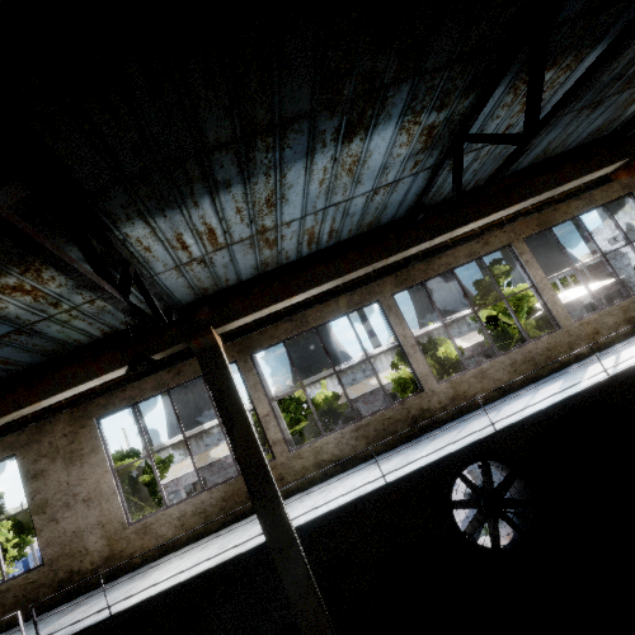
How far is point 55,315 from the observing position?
310 inches

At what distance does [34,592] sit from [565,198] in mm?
16708

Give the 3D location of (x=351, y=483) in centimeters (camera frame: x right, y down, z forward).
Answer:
(66, 345, 867)

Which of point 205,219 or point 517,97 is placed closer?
point 205,219

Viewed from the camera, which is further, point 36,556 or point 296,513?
point 36,556

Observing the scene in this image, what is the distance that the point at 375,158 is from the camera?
7.83 meters

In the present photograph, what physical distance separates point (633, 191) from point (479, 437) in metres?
9.54

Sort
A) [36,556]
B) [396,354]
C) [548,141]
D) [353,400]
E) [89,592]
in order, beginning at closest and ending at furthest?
[89,592], [548,141], [396,354], [353,400], [36,556]

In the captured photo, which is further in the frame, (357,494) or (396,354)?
(396,354)

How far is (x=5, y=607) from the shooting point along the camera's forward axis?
28.2 ft

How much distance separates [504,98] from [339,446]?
818 centimetres

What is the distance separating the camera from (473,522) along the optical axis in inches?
395

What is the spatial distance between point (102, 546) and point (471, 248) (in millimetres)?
11913

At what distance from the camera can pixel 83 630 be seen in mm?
6586

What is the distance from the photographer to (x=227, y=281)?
10314 mm

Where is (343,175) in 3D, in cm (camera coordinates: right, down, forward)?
(47, -276, 792)

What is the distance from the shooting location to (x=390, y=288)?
11095 mm

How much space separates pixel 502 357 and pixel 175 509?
29.3ft

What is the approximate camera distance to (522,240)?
38.6 ft

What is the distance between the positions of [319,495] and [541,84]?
27.5ft

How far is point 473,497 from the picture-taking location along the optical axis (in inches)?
414

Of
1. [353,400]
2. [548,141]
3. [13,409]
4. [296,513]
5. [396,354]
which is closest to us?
[13,409]

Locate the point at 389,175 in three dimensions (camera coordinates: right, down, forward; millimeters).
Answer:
(1502, -3052, 8826)
